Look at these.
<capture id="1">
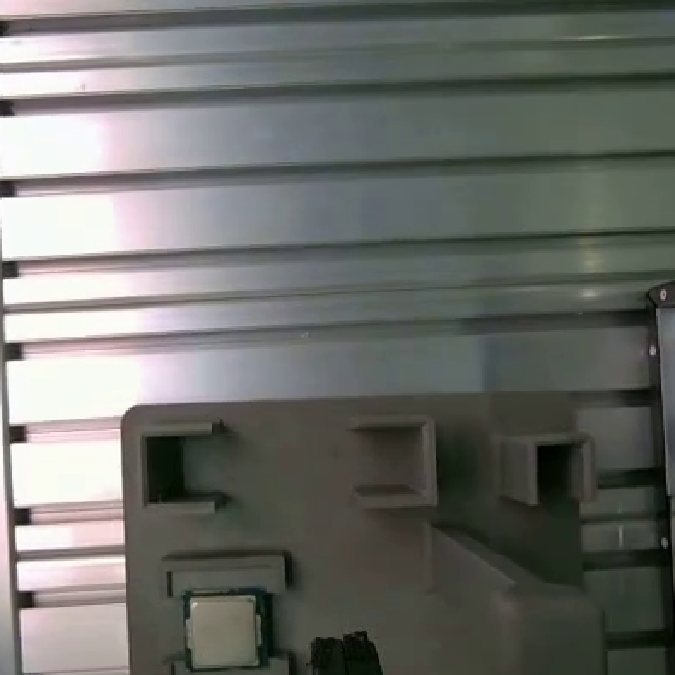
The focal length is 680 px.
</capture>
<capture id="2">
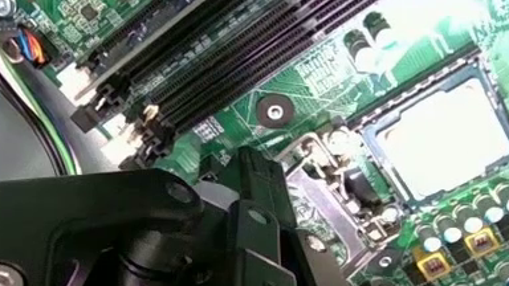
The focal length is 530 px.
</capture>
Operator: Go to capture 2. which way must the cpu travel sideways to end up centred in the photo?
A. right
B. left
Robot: B.
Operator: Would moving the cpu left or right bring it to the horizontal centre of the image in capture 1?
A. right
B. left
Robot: A.
